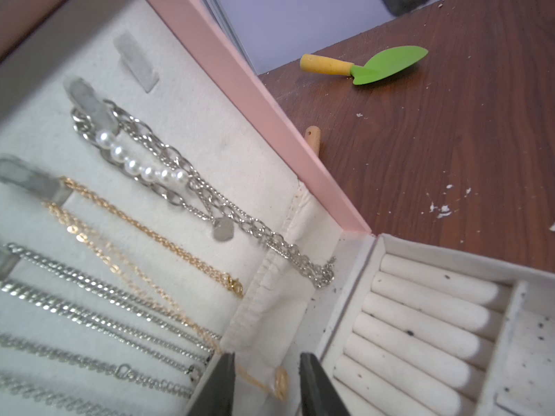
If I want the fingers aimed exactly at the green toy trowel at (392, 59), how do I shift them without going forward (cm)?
That's 18.6cm to the right and 13.3cm up.
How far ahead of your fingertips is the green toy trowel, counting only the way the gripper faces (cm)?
Close to 33.9cm.
